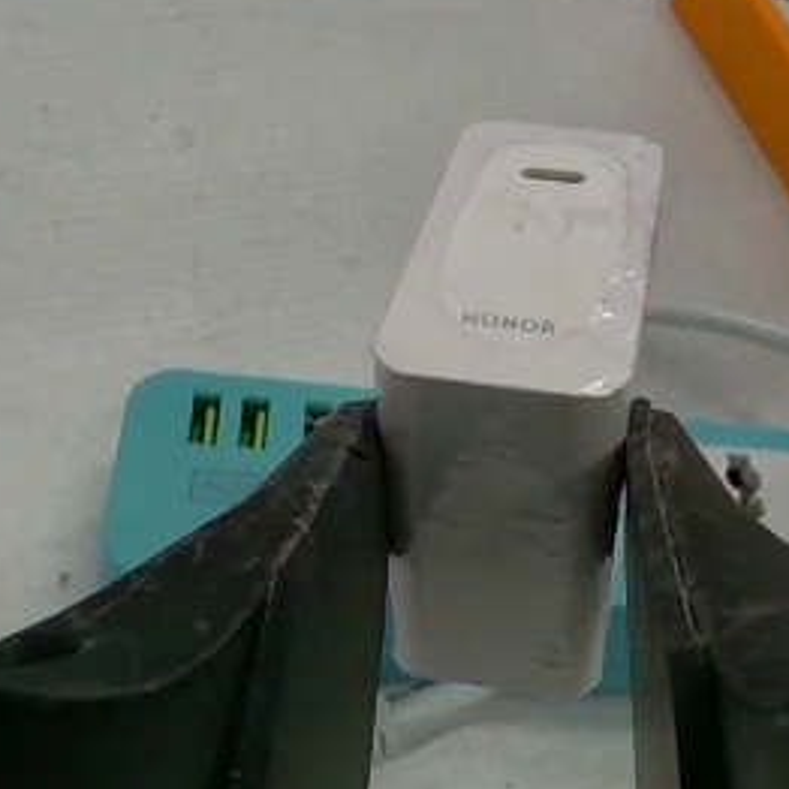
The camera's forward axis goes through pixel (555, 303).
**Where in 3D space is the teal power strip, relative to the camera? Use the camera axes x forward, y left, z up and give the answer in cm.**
(22.9, 6.8, -2.6)

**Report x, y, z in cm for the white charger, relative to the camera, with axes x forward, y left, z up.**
(12.9, 0.5, -0.4)

